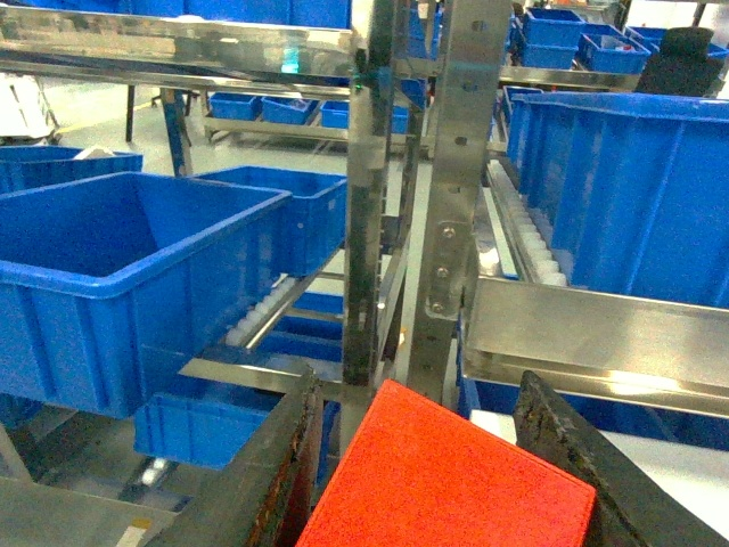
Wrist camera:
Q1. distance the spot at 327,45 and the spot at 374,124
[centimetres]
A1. 8.1

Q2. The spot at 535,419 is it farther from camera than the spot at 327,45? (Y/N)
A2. N

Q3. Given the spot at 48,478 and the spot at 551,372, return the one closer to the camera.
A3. spot at 551,372

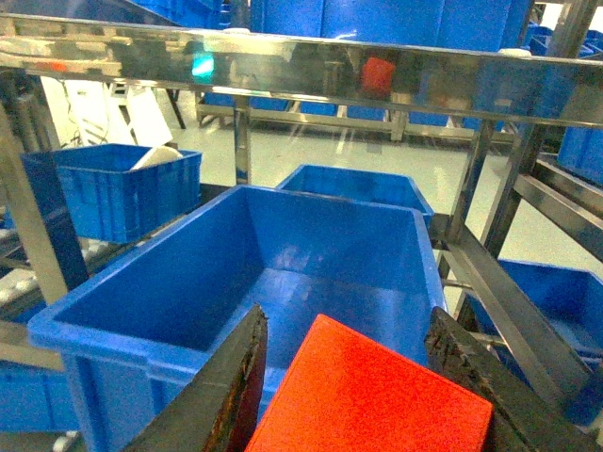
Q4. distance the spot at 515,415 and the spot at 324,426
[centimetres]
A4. 3.2

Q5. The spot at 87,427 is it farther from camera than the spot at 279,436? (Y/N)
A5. Y

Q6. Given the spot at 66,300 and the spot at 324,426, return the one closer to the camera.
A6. spot at 324,426

